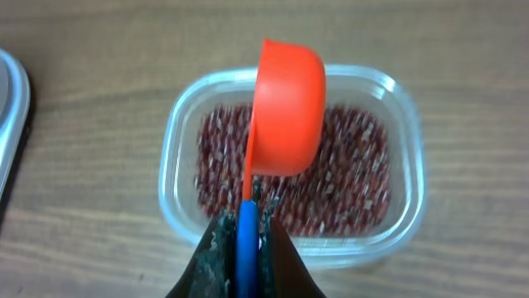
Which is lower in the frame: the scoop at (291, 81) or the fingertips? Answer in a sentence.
The fingertips are lower in the frame.
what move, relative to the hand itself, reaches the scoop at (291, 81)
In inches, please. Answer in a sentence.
Go 0.5 inches to the right, 1.1 inches up and 2.0 inches forward.
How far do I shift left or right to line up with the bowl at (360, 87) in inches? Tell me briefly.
2.7 inches to the right.
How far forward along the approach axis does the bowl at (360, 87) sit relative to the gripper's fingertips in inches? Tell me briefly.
Something like 5.3 inches.
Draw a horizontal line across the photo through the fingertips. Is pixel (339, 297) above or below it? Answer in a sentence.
In the photo, pixel (339, 297) is below the fingertips.
